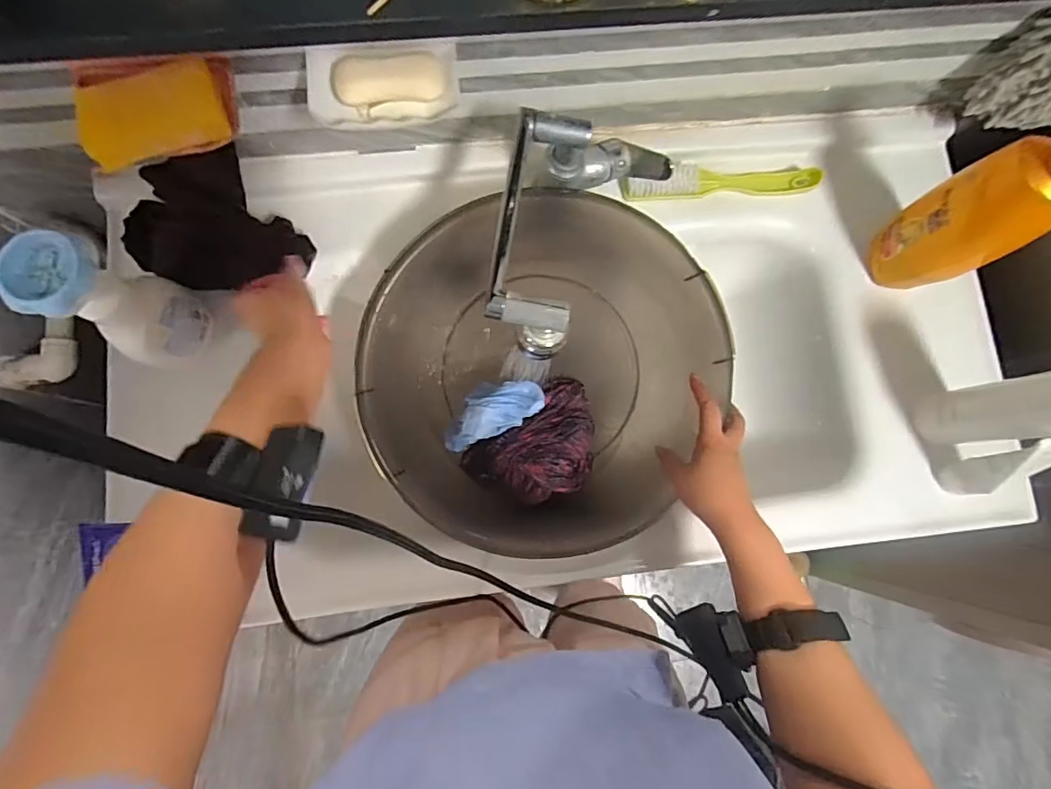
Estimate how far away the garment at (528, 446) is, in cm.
61.8
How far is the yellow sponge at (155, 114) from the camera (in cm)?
42.8
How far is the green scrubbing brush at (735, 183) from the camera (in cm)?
62.0
